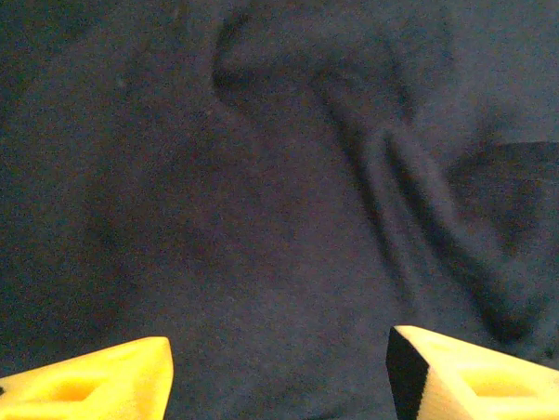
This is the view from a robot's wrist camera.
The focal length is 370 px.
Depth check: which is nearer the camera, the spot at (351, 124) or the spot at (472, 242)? the spot at (351, 124)
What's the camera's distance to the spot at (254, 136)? about 133mm
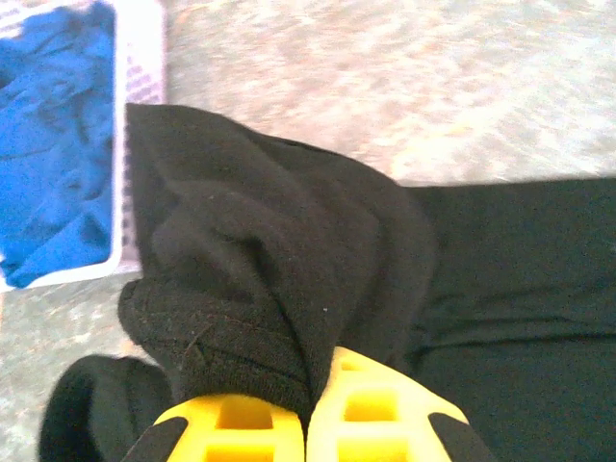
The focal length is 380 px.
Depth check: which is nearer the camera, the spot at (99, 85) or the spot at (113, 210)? the spot at (113, 210)
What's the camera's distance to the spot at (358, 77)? about 371mm
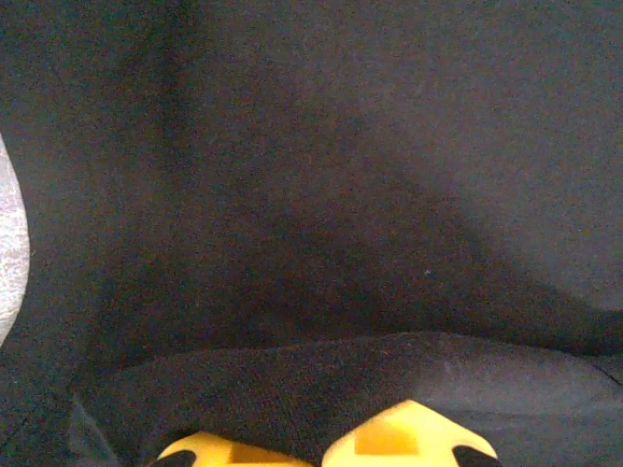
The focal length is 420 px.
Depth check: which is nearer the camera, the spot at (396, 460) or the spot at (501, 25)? the spot at (396, 460)
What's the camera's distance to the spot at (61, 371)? about 159mm
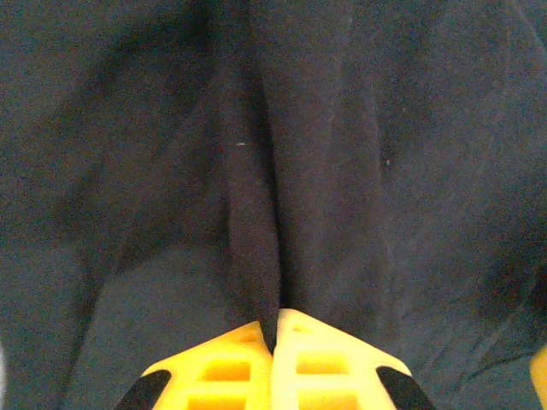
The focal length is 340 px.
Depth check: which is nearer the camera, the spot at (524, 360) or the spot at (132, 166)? the spot at (132, 166)
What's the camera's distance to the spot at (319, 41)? about 106mm
